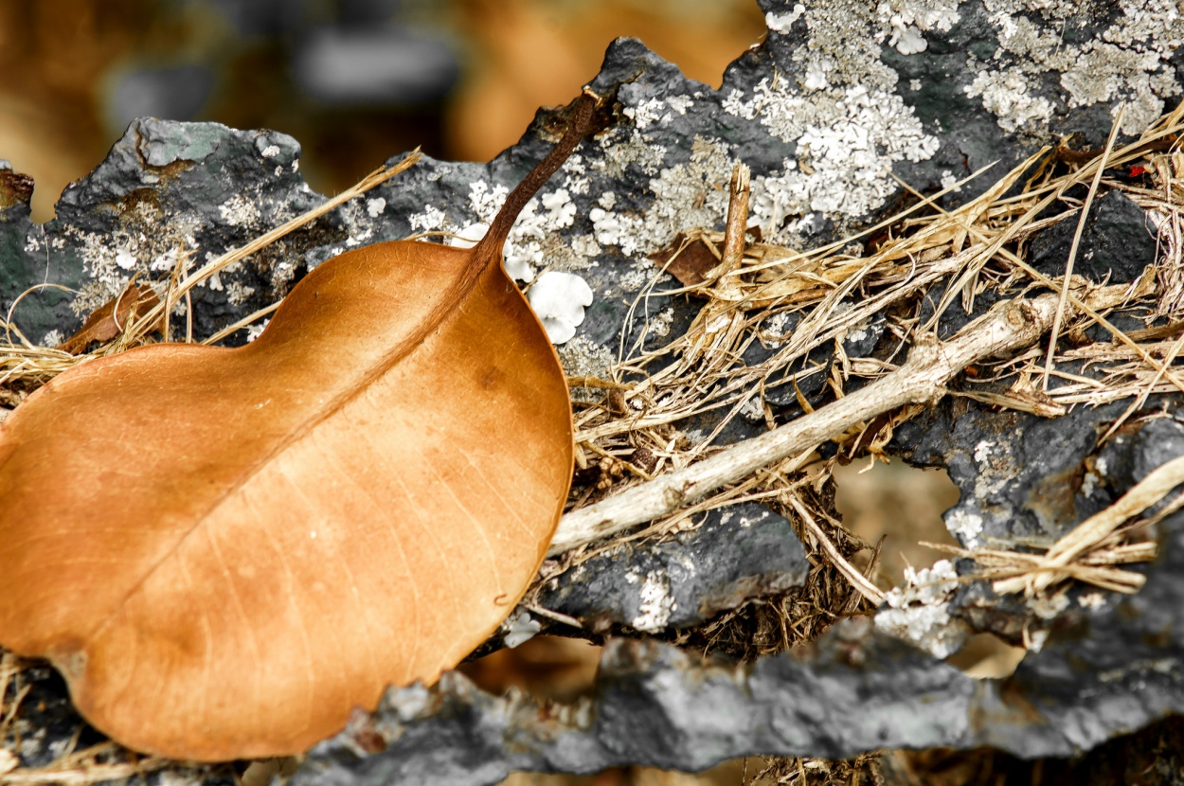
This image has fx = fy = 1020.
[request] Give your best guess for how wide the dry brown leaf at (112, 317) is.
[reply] Around 0.004 m across.
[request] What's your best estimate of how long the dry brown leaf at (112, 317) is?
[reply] I'd say 0.012 m.
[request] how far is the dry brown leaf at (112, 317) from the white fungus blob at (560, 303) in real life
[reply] approx 0.048 m
